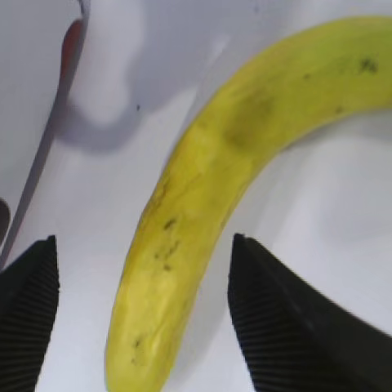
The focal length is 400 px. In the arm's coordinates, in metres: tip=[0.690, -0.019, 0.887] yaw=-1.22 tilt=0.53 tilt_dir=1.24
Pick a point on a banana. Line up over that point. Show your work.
Banana: pixel (209, 204)
Where the gripper would land: (172, 243)
Gap right in the picture: about 0.013 m
Gap up in the picture: about 0.014 m
Picture right, in the arm's axes = (cos(yaw), sin(yaw)) = (cos(-1.22), sin(-1.22)) = (0.344, -0.939)
Picture up, in the arm's axes = (-sin(yaw), cos(yaw)) = (0.939, 0.344)
Move = gap right * picture right + gap up * picture up = 0.013 * (0.344, -0.939) + 0.014 * (0.939, 0.344) = (0.018, -0.007) m
Target = tip + move = (0.690, -0.019) + (0.018, -0.007) = (0.708, -0.026) m
Distance to move = sqrt(0.018^2 + (-0.007)^2) = 0.019 m
Already lined up (within 0.02 m)? 0.019 < 0.02, so yes
